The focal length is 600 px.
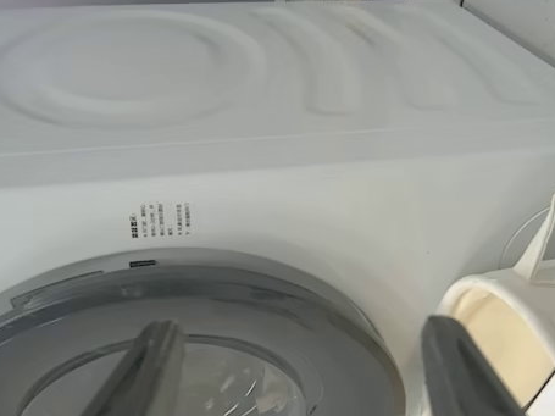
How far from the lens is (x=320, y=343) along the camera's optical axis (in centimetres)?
53.3

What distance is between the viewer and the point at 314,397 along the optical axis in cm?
59.6

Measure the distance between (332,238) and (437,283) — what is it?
0.433ft

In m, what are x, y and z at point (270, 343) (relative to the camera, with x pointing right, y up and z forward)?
(-0.007, -0.124, 0.542)

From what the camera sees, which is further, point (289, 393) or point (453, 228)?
point (289, 393)

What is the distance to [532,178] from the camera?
1.752ft

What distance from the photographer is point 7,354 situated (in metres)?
0.48

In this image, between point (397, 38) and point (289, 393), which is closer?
point (289, 393)

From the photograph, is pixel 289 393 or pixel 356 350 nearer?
pixel 356 350

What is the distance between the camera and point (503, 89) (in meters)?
0.62

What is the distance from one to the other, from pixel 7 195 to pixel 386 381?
1.212 ft

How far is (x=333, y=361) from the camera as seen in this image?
1.808ft

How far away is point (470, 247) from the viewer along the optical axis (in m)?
0.56

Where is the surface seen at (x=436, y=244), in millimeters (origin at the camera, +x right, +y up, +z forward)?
(147, -35, 554)

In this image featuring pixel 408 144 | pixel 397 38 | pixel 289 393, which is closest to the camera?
pixel 408 144

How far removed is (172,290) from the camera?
468 mm

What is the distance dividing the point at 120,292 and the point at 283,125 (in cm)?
19.9

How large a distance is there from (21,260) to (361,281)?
29.1cm

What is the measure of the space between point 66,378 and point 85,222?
158 millimetres

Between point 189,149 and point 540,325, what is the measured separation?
298 mm

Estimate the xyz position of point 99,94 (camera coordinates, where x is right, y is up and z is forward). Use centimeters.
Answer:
(-16.5, 10.4, 57.3)

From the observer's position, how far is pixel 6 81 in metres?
0.60

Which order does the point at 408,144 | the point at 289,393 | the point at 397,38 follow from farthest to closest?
the point at 397,38, the point at 289,393, the point at 408,144
